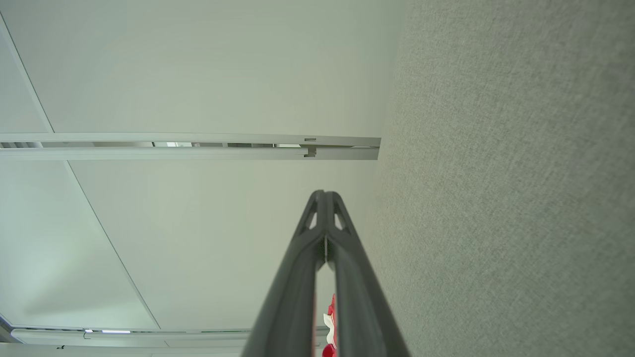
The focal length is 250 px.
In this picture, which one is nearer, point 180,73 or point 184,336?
point 180,73

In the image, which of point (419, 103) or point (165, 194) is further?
point (165, 194)

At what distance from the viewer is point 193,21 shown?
0.564 metres

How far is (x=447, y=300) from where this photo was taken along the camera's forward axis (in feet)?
0.701

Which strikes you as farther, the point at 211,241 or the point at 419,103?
the point at 211,241

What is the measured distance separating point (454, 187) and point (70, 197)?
1.017 metres

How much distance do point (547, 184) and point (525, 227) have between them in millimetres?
29

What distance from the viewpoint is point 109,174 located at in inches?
27.79

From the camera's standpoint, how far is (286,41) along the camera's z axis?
61.3 centimetres

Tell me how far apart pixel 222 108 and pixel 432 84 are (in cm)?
57.5

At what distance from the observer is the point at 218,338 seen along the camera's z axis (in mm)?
1186

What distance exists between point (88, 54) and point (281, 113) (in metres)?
0.493

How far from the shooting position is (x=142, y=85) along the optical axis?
61.9 cm

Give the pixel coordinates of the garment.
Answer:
(330, 317)

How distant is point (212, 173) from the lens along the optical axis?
0.743 m

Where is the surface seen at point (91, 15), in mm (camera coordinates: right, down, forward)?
(-523, -376, 535)

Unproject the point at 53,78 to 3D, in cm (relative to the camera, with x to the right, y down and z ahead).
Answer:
(-67.4, -25.5, 58.8)

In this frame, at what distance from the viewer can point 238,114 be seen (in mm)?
688
